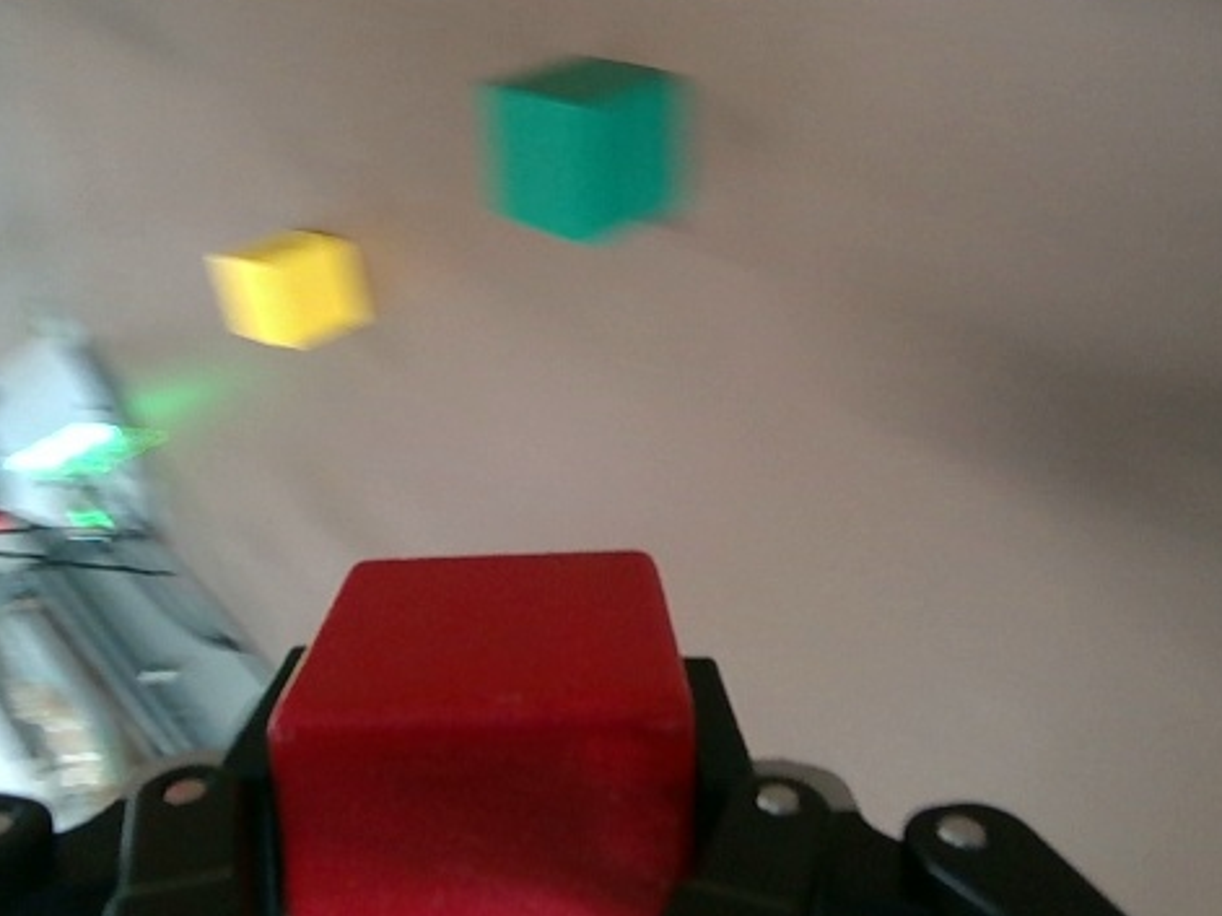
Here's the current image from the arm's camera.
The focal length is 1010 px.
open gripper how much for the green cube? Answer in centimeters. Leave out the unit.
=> 6.8
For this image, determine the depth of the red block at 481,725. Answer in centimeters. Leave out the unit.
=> 12.2
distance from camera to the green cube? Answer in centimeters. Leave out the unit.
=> 31.8
